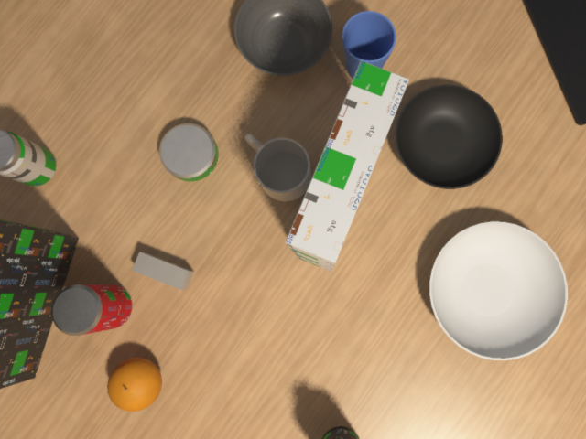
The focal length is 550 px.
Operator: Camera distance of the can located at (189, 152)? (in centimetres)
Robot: 83.3 cm
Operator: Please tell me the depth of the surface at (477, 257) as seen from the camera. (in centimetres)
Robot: 81.8 cm
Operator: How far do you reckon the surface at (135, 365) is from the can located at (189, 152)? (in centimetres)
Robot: 31.6 cm
